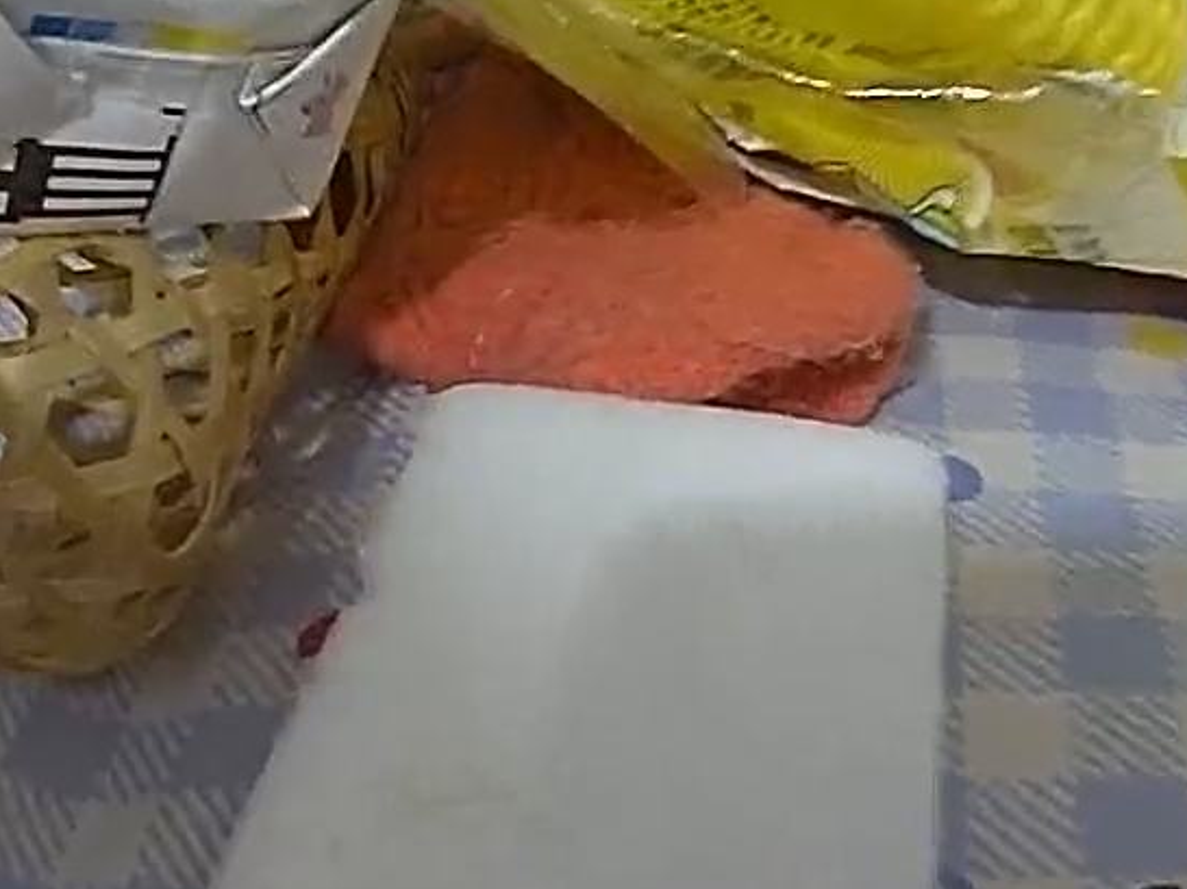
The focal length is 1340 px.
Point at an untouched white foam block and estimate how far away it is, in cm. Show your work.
Location: (622, 805)
Edges: (258, 774), (940, 856)
Span in pixels = √((940 − 258)² + (856 − 774)²) = 687 px
Physical span ≈ 6.8 cm
Depth = focal length × physical span / span in pixels = 1340 × 6.8 / 687 = 13.3 cm
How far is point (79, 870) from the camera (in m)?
0.163
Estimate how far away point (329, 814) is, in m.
0.128
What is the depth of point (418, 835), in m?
0.126
